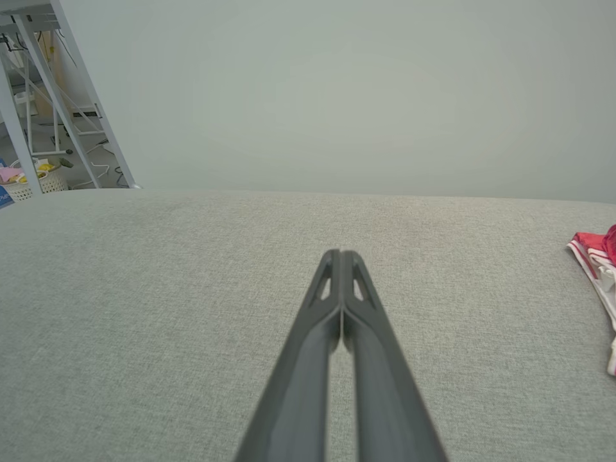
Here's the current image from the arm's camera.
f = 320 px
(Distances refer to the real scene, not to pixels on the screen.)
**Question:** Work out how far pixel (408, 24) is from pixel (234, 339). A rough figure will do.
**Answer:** 53cm

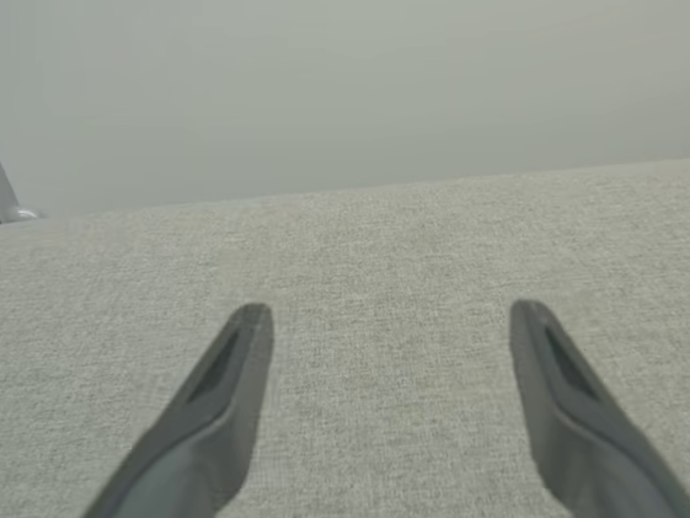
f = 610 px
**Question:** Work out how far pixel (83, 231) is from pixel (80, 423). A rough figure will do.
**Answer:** 17cm

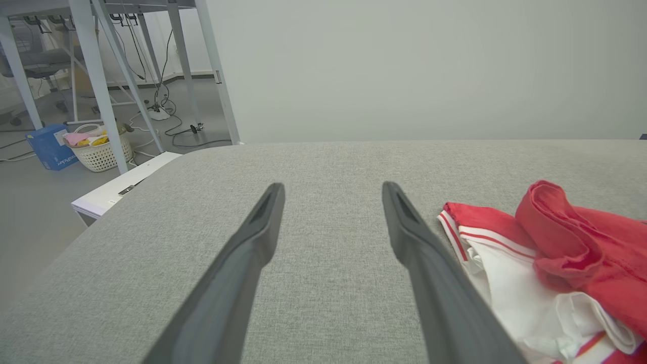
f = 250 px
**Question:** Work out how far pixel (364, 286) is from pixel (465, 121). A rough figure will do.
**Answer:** 60cm

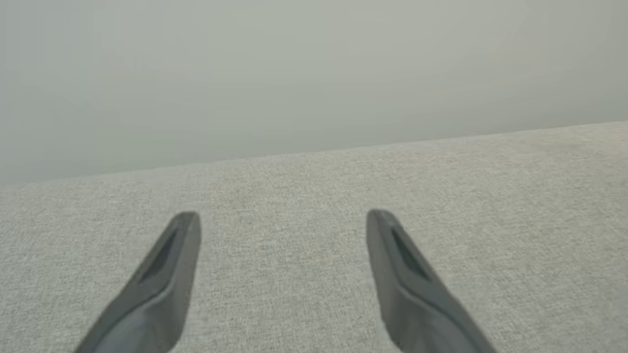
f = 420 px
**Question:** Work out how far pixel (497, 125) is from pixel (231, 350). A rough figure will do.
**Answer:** 59cm

